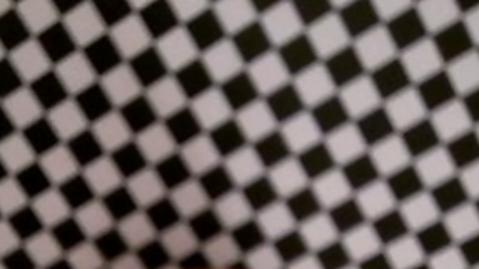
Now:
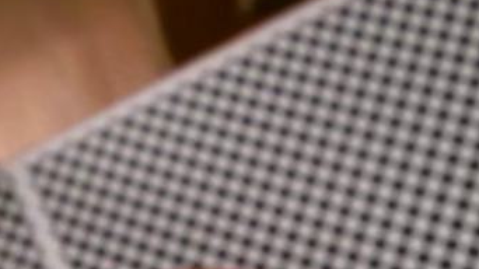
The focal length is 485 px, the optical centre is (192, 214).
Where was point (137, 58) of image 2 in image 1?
out of view
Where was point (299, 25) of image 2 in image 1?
out of view
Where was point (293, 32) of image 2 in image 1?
out of view
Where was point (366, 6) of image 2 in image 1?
out of view
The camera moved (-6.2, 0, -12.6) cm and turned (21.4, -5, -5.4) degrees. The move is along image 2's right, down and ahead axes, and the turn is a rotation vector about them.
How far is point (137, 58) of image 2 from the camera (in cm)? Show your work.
Match in image 1: out of view, so can't triangulate
Estimated depth ≈ 72.6 cm
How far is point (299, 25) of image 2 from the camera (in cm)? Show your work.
Match in image 1: out of view, so can't triangulate
Estimated depth ≈ 24.4 cm
